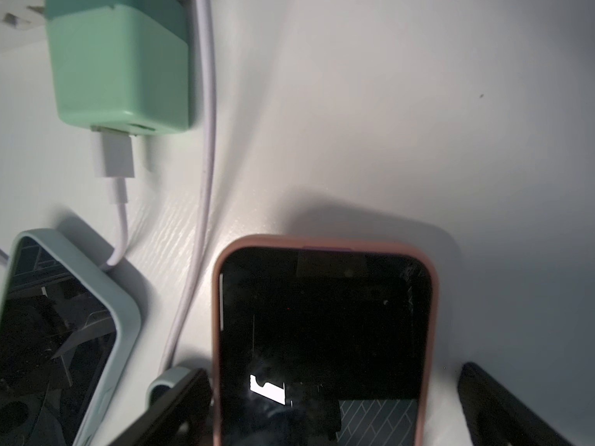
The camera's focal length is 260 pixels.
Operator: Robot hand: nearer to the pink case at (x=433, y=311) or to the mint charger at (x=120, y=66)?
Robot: The pink case
